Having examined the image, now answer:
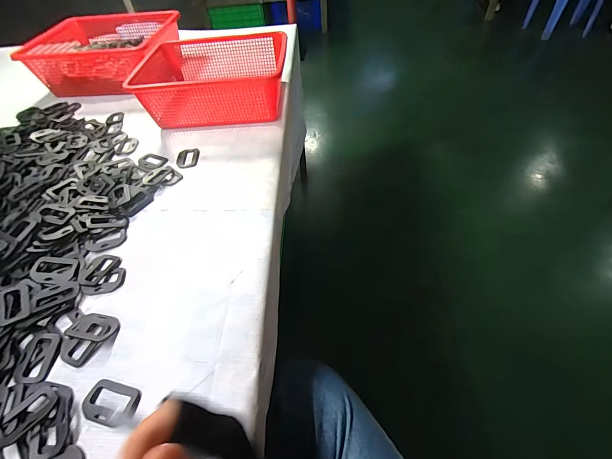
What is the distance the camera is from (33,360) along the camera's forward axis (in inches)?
15.95

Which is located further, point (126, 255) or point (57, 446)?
point (126, 255)

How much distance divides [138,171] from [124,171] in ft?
0.084

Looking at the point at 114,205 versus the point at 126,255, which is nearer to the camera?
the point at 126,255

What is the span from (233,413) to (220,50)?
3.529 ft

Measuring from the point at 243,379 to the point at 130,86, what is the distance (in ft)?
2.233

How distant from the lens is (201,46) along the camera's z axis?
3.143 feet

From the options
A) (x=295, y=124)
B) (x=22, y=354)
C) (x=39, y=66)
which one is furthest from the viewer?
(x=295, y=124)

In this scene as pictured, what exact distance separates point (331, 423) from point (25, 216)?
1.996 feet

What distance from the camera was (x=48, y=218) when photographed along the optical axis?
566 mm

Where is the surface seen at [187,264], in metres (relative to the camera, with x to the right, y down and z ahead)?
(-0.188, 0.055, 0.505)

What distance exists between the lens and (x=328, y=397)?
1.491ft

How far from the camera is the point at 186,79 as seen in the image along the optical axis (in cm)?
94.0

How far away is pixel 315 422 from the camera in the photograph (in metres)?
0.433

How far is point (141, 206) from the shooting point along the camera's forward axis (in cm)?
60.0

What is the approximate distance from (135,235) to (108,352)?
8.17 inches

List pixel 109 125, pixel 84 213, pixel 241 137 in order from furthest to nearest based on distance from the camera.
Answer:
pixel 109 125
pixel 241 137
pixel 84 213

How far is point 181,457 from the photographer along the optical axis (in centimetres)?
15.9

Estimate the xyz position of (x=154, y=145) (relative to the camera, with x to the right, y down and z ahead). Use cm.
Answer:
(-35.5, -19.6, 74.5)

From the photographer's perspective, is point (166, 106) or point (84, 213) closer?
point (84, 213)

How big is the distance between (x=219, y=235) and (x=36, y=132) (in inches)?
26.70

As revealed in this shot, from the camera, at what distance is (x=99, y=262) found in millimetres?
513

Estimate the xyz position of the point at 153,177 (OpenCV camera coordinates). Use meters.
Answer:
(-0.315, -0.107, 0.655)
